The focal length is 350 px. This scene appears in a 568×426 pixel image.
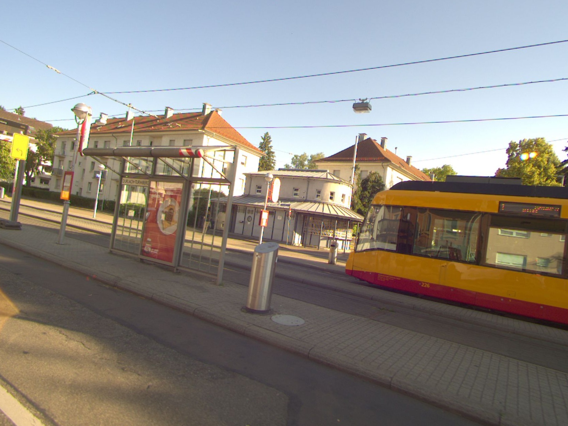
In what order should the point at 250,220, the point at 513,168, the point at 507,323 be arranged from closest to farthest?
the point at 507,323 < the point at 250,220 < the point at 513,168

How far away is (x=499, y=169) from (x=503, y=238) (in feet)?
111

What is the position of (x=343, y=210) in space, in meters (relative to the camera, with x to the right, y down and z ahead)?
(4.70, -0.17, 27.34)

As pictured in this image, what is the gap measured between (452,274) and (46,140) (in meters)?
85.0

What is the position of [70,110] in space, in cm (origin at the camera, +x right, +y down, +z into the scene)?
(-568, -261, 971)

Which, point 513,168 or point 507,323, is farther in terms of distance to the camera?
point 513,168

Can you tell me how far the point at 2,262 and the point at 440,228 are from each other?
32.5ft

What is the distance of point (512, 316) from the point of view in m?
8.29

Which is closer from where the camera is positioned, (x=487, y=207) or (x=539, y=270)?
(x=539, y=270)

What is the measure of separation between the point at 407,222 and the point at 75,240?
11014 millimetres

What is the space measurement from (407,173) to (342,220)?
20922mm

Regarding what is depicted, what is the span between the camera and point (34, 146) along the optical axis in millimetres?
69726

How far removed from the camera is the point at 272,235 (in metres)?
27.8

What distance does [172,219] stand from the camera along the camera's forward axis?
8.08 metres

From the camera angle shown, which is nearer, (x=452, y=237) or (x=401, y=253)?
(x=452, y=237)

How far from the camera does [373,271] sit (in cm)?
1014

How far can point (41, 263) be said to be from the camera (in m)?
7.64

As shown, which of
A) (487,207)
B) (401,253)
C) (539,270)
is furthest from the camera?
(401,253)

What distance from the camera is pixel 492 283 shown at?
27.2ft

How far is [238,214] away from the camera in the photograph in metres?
30.1

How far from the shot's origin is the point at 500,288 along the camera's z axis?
818 cm

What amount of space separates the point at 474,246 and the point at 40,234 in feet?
41.9

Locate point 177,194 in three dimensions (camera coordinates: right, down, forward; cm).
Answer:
(-238, -39, 802)
